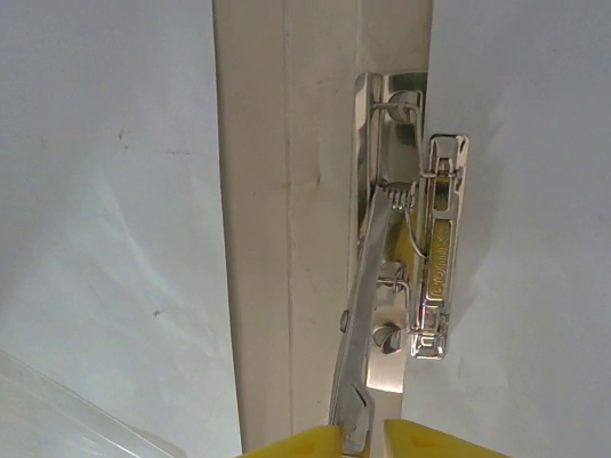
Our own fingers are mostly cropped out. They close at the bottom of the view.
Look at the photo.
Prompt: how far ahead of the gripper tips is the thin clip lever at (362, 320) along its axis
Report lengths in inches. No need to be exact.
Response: 1 inch

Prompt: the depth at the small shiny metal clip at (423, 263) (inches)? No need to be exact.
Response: 5 inches

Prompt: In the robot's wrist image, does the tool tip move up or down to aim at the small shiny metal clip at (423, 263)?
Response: up

